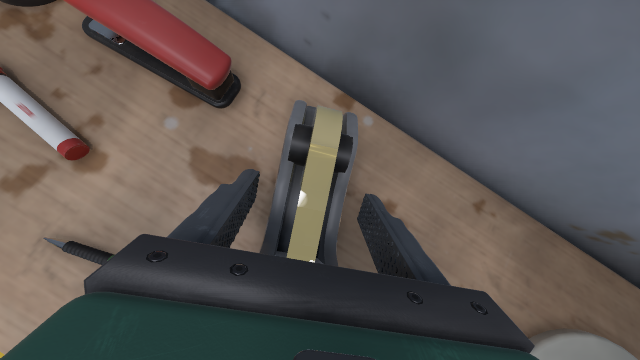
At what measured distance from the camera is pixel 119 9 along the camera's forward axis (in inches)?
6.82

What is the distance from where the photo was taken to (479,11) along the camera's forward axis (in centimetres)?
13.0

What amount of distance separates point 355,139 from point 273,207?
84 mm

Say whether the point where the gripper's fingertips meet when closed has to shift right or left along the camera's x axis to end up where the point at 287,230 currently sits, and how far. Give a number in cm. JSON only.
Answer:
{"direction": "left", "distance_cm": 1.9}

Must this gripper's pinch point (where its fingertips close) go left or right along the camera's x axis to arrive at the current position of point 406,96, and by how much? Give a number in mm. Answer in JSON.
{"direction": "right", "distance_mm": 84}

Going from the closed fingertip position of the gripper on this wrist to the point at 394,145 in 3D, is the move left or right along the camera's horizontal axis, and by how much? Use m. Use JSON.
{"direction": "right", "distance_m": 0.085}

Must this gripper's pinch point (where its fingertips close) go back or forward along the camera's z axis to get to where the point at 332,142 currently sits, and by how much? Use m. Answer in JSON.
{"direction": "back", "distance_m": 0.022}

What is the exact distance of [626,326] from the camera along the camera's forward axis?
0.252 metres

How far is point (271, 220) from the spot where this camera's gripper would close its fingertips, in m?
0.036

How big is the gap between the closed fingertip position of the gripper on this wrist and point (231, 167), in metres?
0.086

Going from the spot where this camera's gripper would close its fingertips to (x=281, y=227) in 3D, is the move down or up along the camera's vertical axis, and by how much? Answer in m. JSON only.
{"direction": "down", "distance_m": 0.025}

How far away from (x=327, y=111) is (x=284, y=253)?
112 millimetres

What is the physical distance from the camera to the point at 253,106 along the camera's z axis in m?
0.235

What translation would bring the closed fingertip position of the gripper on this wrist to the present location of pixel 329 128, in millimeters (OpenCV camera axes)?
(14, -48, -20)

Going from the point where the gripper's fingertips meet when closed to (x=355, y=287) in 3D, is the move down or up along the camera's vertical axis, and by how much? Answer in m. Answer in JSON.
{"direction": "down", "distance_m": 0.018}

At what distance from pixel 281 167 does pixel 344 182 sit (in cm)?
5.1

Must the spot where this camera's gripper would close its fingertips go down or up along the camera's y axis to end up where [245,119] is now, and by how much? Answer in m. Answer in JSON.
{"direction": "up", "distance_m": 0.071}

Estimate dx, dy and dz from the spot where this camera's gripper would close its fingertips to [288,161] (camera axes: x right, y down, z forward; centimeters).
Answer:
(-1.7, -2.7, 0.1)

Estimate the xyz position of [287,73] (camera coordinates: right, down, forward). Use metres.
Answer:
(-0.033, -0.109, 0.246)

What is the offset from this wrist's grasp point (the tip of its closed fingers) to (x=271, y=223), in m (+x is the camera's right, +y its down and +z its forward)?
(-0.030, 0.021, 0.001)
